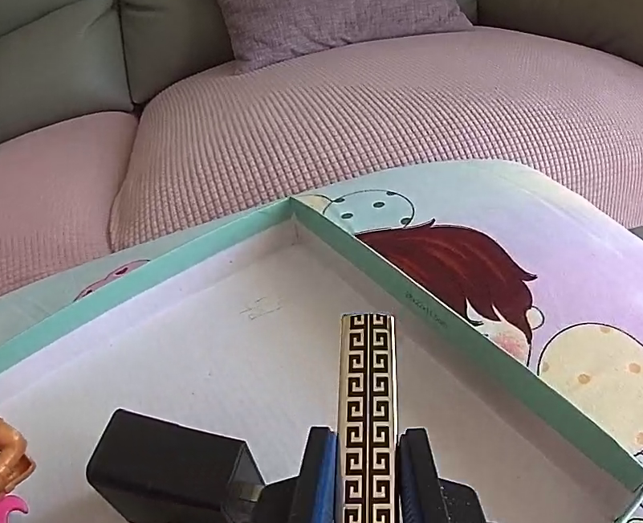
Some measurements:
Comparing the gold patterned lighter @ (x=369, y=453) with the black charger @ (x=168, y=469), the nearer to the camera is the gold patterned lighter.
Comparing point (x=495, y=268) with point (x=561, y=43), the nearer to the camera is point (x=495, y=268).
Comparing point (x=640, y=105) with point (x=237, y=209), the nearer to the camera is point (x=237, y=209).
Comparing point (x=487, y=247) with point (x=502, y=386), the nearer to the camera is point (x=502, y=386).
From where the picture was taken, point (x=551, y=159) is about 45.0 centimeters away.
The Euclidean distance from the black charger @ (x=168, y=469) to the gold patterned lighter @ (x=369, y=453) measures 7.2 centimeters.
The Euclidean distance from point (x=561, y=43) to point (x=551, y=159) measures 36.7 centimeters.
